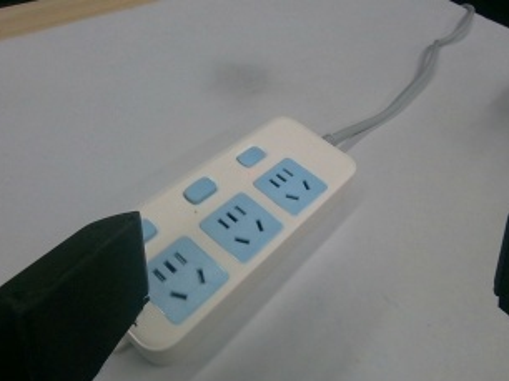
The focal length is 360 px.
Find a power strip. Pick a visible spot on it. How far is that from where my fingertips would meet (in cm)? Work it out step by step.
Where the fingertips would meet: at (318, 223), depth ≈ 11.4 cm
Power strip: at (225, 220), depth ≈ 19.9 cm
Ahead = object depth − fingertip depth = 19.9 − 11.4 = 8.5 cm
Right of the fingertips ≈ -4.4 cm
Down from the fingertips ≈ 0.4 cm
Straight-line distance = √(ahead² + right² + down²) = √(8.5² + (-4.4)² + 0.4²) = 9.6 cm
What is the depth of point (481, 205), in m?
0.278
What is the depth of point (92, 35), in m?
0.334
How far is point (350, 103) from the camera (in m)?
0.331
